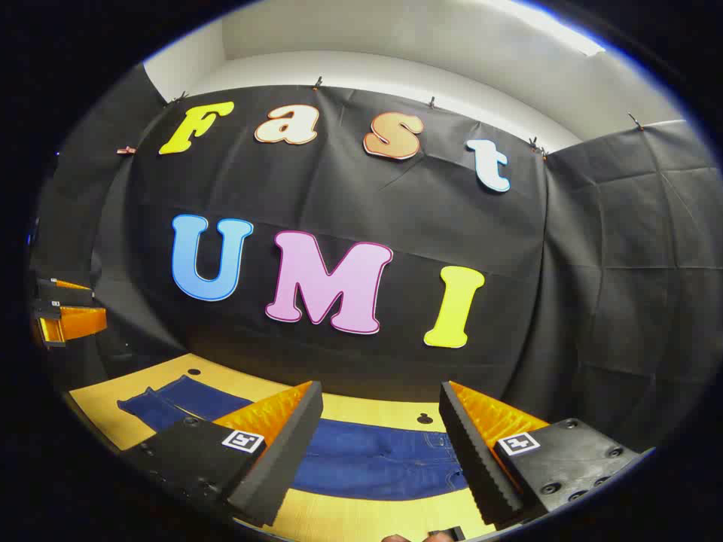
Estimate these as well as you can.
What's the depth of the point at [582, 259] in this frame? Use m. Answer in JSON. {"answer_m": 0.593}
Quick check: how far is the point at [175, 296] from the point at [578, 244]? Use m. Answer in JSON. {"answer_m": 1.490}
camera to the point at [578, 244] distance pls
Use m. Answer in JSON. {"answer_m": 0.613}
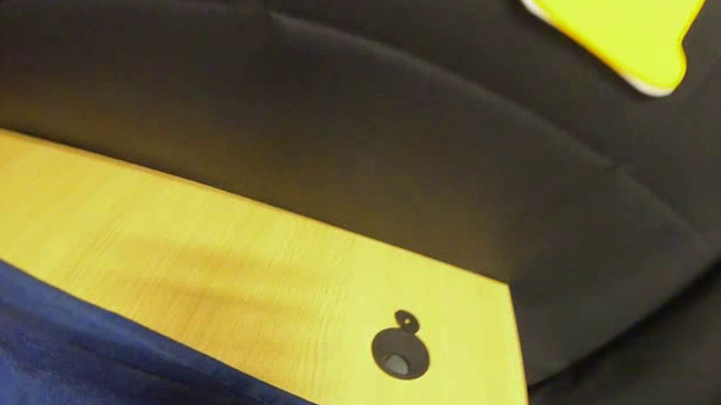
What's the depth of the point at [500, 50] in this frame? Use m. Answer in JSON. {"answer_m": 0.204}
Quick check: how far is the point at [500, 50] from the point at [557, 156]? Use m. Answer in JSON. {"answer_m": 0.106}
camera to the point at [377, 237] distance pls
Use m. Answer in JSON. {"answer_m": 0.363}
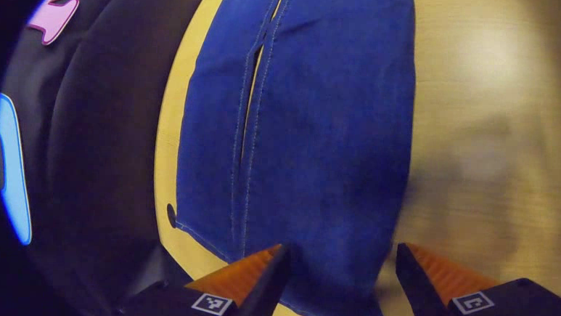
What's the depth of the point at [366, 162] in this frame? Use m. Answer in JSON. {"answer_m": 0.115}
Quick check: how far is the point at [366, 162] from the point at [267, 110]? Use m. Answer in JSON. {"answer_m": 0.084}
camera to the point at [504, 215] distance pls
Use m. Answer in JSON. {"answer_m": 0.069}
